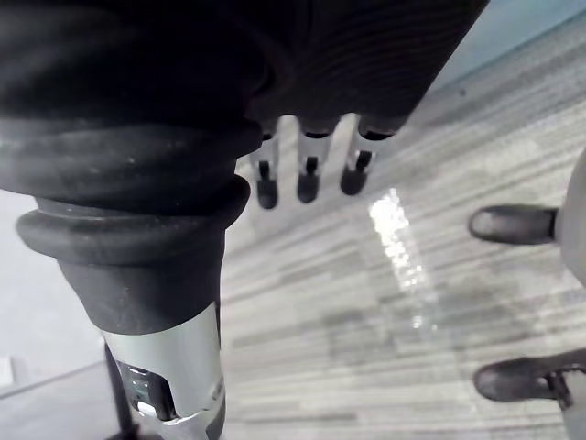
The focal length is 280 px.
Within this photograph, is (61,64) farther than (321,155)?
No

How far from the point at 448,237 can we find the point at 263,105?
541mm

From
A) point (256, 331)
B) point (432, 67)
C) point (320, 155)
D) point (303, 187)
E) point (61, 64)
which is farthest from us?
point (256, 331)

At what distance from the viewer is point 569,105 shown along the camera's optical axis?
440 mm

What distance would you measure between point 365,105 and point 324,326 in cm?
61.4

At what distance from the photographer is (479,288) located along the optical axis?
0.494 meters

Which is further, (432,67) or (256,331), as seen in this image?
(256,331)

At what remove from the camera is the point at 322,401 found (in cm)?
64.2

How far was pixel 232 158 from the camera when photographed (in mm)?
59

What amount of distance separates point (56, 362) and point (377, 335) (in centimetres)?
103.0

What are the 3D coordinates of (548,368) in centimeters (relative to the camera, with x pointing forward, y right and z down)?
(44.3, 42.6, 22.4)

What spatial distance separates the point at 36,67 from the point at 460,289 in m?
0.604

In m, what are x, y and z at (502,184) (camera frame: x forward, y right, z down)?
(0.483, 0.377, -0.081)

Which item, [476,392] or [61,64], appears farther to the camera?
[476,392]

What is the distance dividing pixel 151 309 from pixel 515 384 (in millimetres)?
630

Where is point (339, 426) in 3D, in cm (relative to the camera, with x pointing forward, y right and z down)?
(62.1, 11.9, 43.9)

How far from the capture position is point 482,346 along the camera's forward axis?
0.489m

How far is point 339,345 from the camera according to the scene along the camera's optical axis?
2.046ft

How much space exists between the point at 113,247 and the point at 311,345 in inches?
26.43

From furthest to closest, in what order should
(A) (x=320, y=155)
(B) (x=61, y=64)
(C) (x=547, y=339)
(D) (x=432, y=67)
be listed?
(C) (x=547, y=339), (A) (x=320, y=155), (D) (x=432, y=67), (B) (x=61, y=64)

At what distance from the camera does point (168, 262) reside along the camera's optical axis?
55mm

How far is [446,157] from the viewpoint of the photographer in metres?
0.526

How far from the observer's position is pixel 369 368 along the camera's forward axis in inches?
23.17
